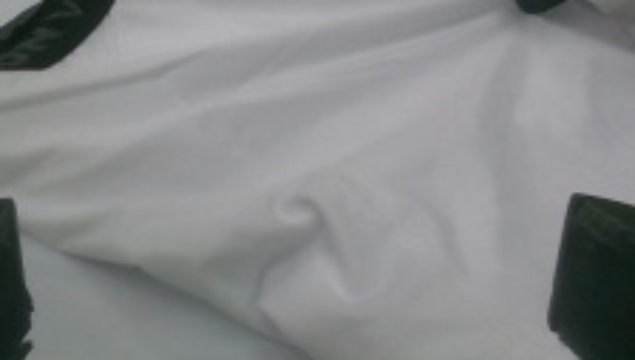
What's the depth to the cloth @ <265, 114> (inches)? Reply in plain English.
In camera coordinates, the cloth @ <265, 114> has a depth of 9.8 in.
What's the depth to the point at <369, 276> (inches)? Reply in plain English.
In camera coordinates, the point at <369, 276> has a depth of 6.7 in.
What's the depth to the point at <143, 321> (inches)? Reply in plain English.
In camera coordinates, the point at <143, 321> has a depth of 7.3 in.
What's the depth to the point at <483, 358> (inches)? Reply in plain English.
In camera coordinates, the point at <483, 358> has a depth of 6.3 in.
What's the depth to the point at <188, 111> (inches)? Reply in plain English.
In camera coordinates, the point at <188, 111> has a depth of 9.7 in.
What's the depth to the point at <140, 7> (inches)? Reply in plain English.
In camera coordinates, the point at <140, 7> has a depth of 11.3 in.
